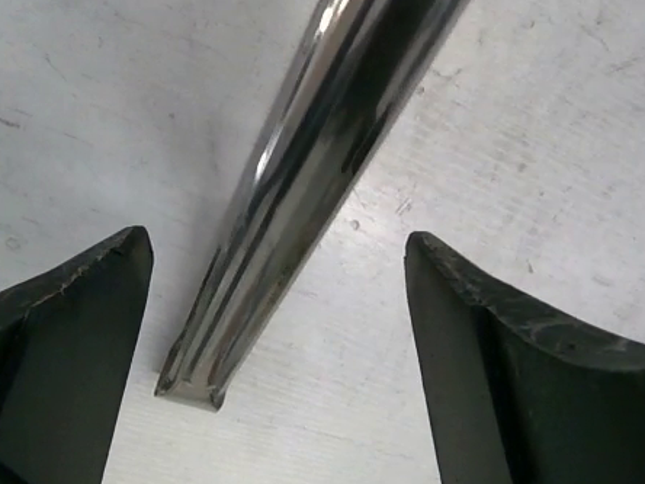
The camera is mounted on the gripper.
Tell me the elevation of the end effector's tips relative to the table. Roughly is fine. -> around 6 centimetres
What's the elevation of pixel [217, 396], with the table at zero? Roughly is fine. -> around 0 centimetres
